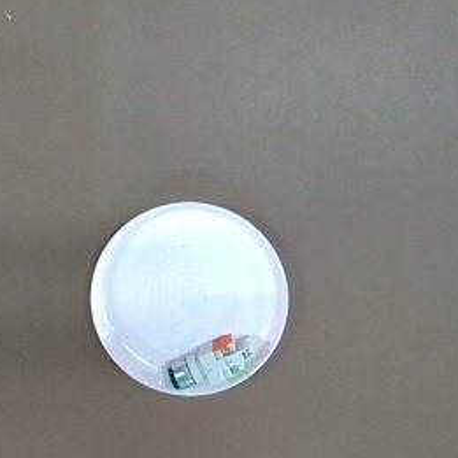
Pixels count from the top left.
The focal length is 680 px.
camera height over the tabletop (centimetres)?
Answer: 63.7
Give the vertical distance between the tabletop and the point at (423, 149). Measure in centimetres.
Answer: 0.0
